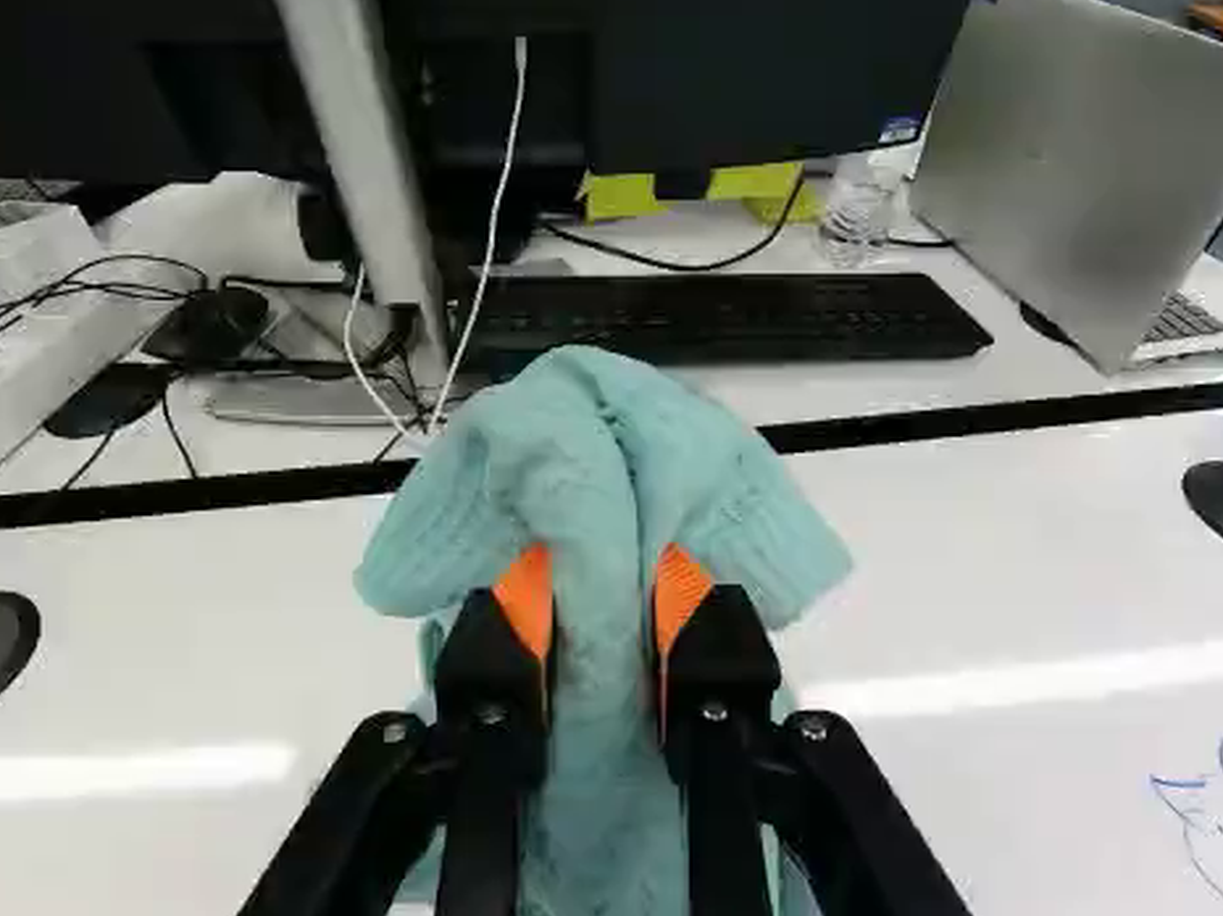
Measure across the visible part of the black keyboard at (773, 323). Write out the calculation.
Real span ≈ 41.6 cm
Opposite edges: (476, 326), (974, 321)
Apparent span = sqrt((974 - 476)^2 + (326 - 321)^2) = 498 px
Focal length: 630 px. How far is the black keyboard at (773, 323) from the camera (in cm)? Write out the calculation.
Depth = focal length * real span / apparent span = 630 * 41.6 / 498 = 52.6 cm
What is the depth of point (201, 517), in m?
0.42
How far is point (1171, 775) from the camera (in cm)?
31.1
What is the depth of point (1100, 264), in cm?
49.6
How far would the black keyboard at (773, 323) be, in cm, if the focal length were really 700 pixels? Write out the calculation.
Depth = focal length * real span / apparent span = 700 * 41.6 / 498 = 58.5 cm
